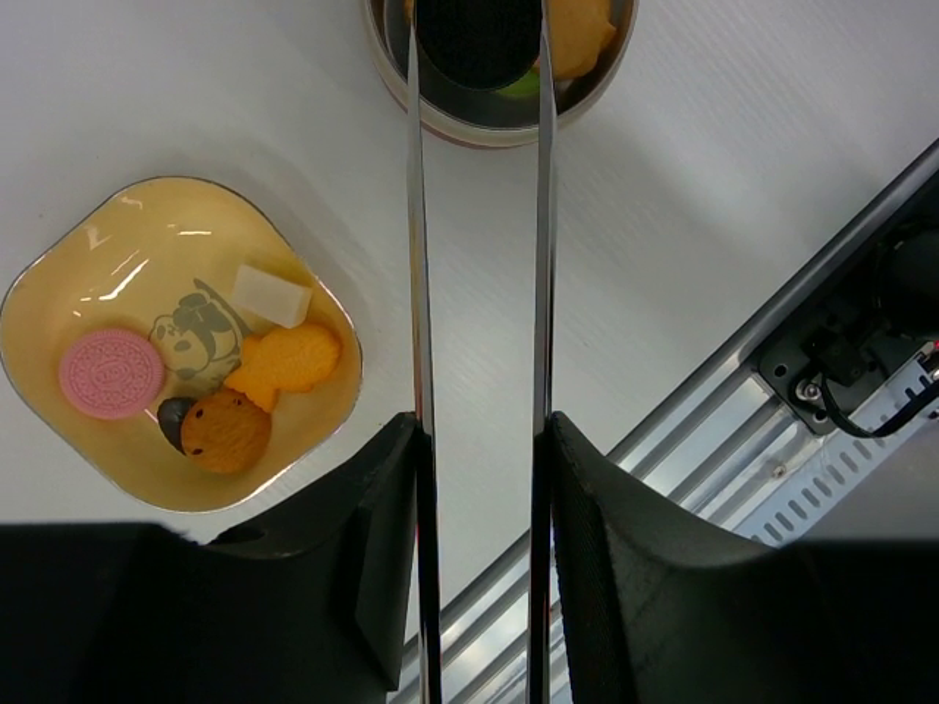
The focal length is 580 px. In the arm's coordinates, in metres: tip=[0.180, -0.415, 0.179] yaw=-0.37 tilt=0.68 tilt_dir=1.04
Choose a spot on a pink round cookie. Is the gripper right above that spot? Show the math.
Pink round cookie: pixel (112, 373)
Spot straight below the gripper: (447, 329)
Offset right in the image ≈ -0.167 m
Offset up in the image ≈ -0.015 m
Image right, in the arm's axes = (cos(yaw), sin(yaw)) = (cos(-0.37), sin(-0.37)) = (0.932, -0.362)
Image up, in the arm's axes = (-sin(yaw), cos(yaw)) = (0.362, 0.932)
Move = offset right · image right + offset up · image up = -0.167 · (0.932, -0.362) + (-0.015) · (0.362, 0.932) = (-0.161, 0.046) m
New position = tip + move = (0.180, -0.415) + (-0.161, 0.046) = (0.019, -0.369) m
Distance to move = √((-0.161)² + 0.046²) = 0.167 m
Lined up (within 0.02 m)? 0.167 ≥ 0.02, so no
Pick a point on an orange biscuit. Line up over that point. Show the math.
Orange biscuit: pixel (285, 360)
Spot straight below the gripper: (447, 329)
Offset right in the image ≈ -0.083 m
Offset up in the image ≈ -0.011 m
Image right, in the arm's axes = (cos(yaw), sin(yaw)) = (cos(-0.37), sin(-0.37)) = (0.932, -0.362)
Image up, in the arm's axes = (-sin(yaw), cos(yaw)) = (0.362, 0.932)
Move = offset right · image right + offset up · image up = -0.083 · (0.932, -0.362) + (-0.011) · (0.362, 0.932) = (-0.081, 0.020) m
New position = tip + move = (0.180, -0.415) + (-0.081, 0.020) = (0.099, -0.395) m
Distance to move = √((-0.081)² + 0.020²) = 0.083 m
Lined up to begin with (within 0.02 m)? 0.083 ≥ 0.02, so no
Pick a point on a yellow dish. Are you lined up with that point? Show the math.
Yellow dish: pixel (148, 267)
Spot straight below the gripper: (447, 329)
Offset right in the image ≈ -0.148 m
Offset up in the image ≈ 0.036 m
Image right, in the arm's axes = (cos(yaw), sin(yaw)) = (cos(-0.37), sin(-0.37)) = (0.932, -0.362)
Image up, in the arm's axes = (-sin(yaw), cos(yaw)) = (0.362, 0.932)
Move = offset right · image right + offset up · image up = -0.148 · (0.932, -0.362) + 0.036 · (0.362, 0.932) = (-0.125, 0.087) m
New position = tip + move = (0.180, -0.415) + (-0.125, 0.087) = (0.055, -0.328) m
Distance to move = √((-0.125)² + 0.087²) = 0.152 m
Lined up (within 0.02 m)? 0.152 ≥ 0.02, so no
